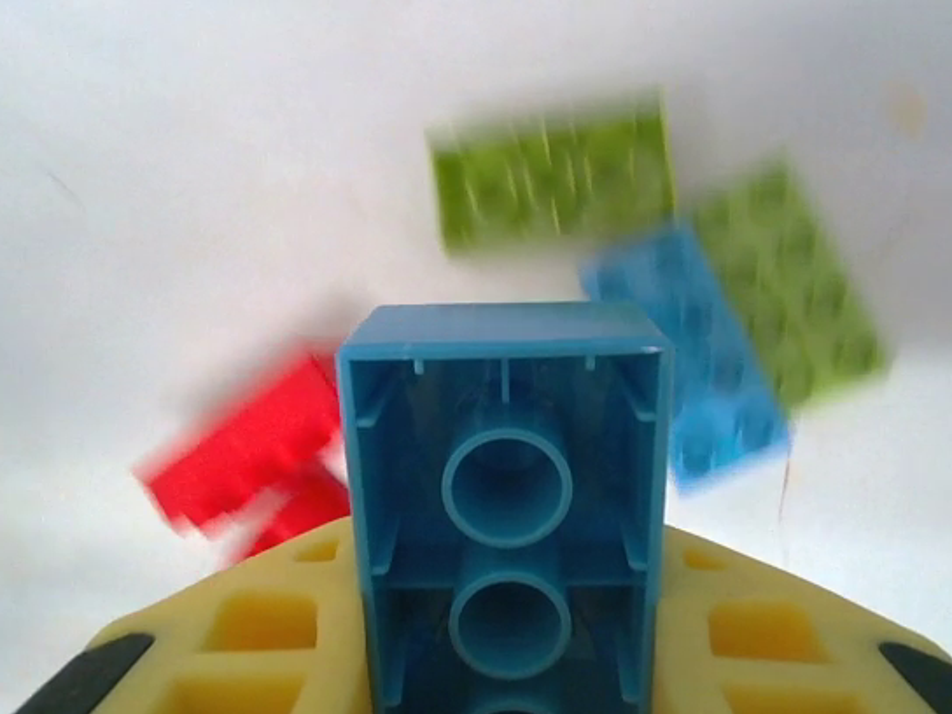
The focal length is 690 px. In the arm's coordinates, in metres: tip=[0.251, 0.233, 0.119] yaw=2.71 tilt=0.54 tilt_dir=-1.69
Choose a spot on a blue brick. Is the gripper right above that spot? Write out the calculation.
Blue brick: pixel (504, 424)
Where the gripper would land: (514, 564)
Error right in the image ≈ 0.003 m
Error up in the image ≈ 0.021 m
Image right, in the arm's axes = (cos(yaw), sin(yaw)) = (cos(2.71), sin(2.71)) = (-0.908, 0.418)
Image up, in the arm's axes = (-sin(yaw), cos(yaw)) = (-0.418, -0.908)
Move = error right × image right + error up × image up = 0.003 × (-0.908, 0.418) + 0.021 × (-0.418, -0.908) = (-0.012, -0.018) m
Goal = tip + move = (0.251, 0.233) + (-0.012, -0.018) = (0.239, 0.215) m
Distance to move = √((-0.012)² + (-0.018)²) = 0.022 m
Lined up (within 0.02 m)? 0.022 ≥ 0.02, so no
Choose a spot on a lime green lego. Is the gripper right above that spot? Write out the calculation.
Lime green lego: pixel (816, 343)
Where the gripper would land: (514, 564)
Error right in the image ≈ 0.062 m
Error up in the image ≈ 0.032 m
Image right, in the arm's axes = (cos(yaw), sin(yaw)) = (cos(2.71), sin(2.71)) = (-0.908, 0.418)
Image up, in the arm's axes = (-sin(yaw), cos(yaw)) = (-0.418, -0.908)
Move = error right × image right + error up × image up = 0.062 × (-0.908, 0.418) + 0.032 × (-0.418, -0.908) = (-0.070, -0.003) m
Goal = tip + move = (0.251, 0.233) + (-0.070, -0.003) = (0.181, 0.230) m
Distance to move = √((-0.070)² + (-0.003)²) = 0.070 m
Lined up (within 0.02 m)? 0.070 ≥ 0.02, so no
